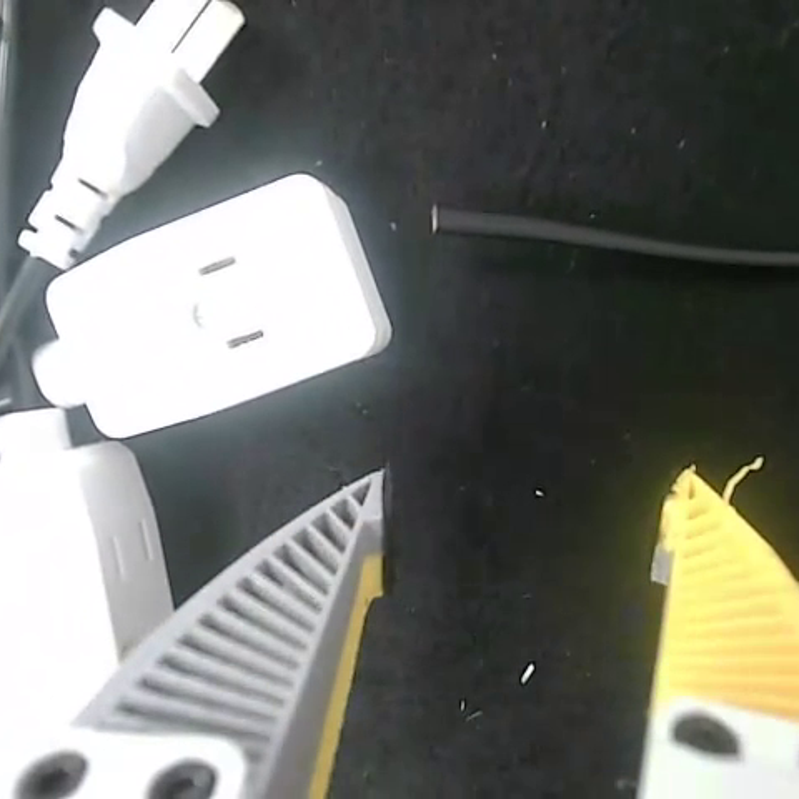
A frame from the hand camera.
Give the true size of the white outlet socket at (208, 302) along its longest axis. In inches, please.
Approx. 2.2 in
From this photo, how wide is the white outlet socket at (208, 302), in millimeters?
Approx. 30 mm
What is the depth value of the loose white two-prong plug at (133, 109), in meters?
Approx. 0.121 m
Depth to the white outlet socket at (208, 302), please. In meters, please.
Approx. 0.120 m
